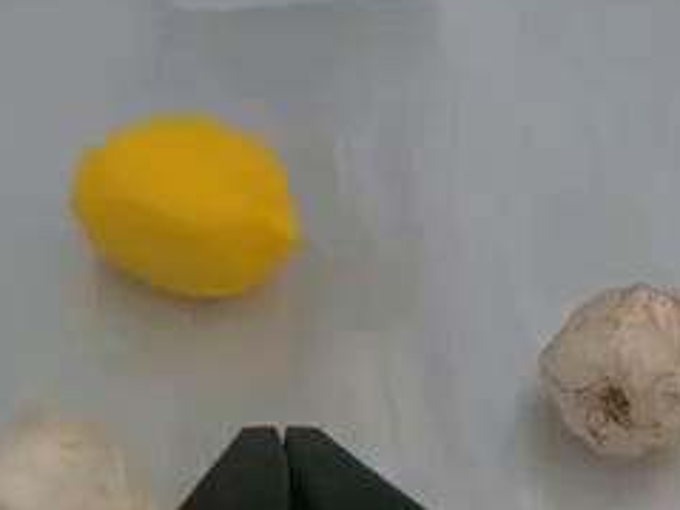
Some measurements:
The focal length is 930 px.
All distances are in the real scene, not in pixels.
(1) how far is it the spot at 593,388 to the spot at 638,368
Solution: roughly 11 millimeters
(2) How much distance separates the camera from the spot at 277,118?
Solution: Around 330 millimeters.
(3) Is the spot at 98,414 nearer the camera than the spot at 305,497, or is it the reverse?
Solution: The spot at 305,497 is nearer.
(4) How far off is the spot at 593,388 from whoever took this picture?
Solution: It's 233 millimeters away.
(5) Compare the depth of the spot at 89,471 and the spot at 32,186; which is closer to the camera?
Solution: The closer one is the spot at 89,471.
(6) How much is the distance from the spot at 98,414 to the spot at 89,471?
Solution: Close to 50 millimeters.
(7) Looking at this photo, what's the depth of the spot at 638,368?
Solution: That's 229 millimeters.
